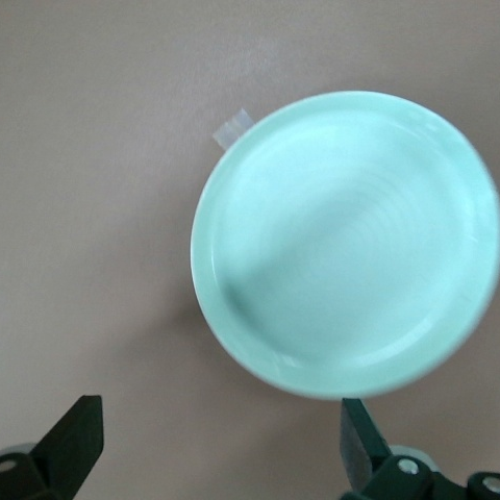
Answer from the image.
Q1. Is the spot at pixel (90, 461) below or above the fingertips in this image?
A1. below

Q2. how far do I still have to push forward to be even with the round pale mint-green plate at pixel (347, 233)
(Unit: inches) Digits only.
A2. 3.4

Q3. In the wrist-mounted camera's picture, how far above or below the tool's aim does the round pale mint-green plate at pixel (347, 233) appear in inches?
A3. up: 2.7

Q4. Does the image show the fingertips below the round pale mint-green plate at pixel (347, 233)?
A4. yes

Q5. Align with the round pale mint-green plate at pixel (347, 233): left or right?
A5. right

